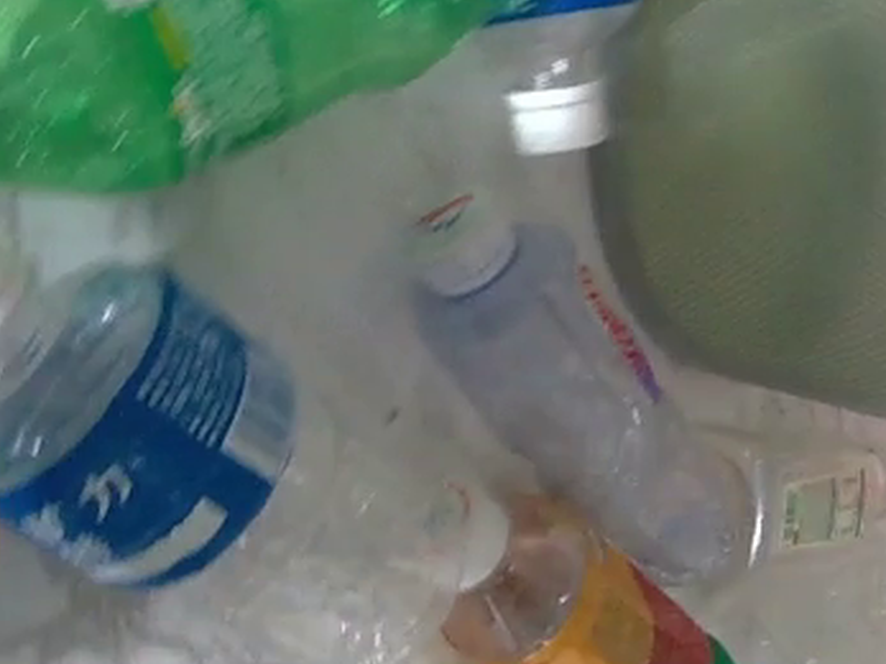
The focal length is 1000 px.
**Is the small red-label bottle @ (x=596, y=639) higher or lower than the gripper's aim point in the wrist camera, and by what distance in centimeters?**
20.4 centimetres down

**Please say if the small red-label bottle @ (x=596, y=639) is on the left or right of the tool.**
right

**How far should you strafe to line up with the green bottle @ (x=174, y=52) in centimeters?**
6.7 centimetres left

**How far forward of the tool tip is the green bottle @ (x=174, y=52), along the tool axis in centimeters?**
approx. 12.7 centimetres

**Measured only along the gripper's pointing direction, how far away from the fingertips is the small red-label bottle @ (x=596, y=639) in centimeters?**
approx. 13.4 centimetres

